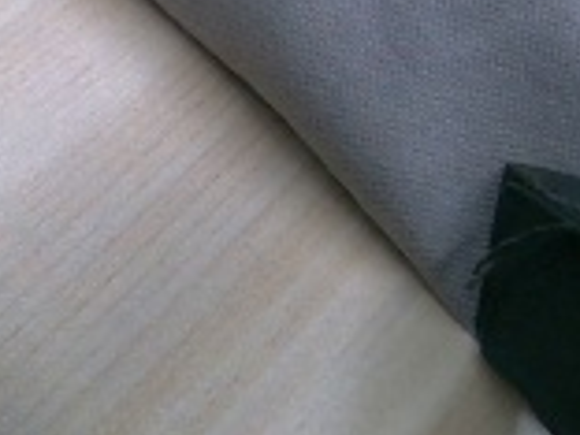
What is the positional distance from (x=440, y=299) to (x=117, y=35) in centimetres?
6.0

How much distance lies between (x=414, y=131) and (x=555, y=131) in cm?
1.5

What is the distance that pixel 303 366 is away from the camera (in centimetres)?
10.6

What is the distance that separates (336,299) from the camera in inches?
4.36

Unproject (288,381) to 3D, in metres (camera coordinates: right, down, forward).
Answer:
(-0.001, 0.020, 0.105)

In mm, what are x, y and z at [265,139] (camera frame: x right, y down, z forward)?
(-4, -11, 119)

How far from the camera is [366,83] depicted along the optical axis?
0.362ft

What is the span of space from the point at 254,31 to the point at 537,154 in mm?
39

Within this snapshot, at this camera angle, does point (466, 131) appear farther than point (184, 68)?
No

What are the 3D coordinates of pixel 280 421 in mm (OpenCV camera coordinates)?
(-2, 25, 103)

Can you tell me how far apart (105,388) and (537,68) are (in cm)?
6.4

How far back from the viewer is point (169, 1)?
0.120 meters

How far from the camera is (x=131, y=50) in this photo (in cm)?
12.0

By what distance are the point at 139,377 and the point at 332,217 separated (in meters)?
0.035

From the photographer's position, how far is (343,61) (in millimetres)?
110

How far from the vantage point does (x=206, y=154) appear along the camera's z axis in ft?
0.380

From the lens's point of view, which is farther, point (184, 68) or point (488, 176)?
point (184, 68)

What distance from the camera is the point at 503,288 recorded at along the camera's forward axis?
0.098 meters

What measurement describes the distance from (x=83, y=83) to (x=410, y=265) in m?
0.053

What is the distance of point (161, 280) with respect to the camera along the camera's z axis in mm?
106
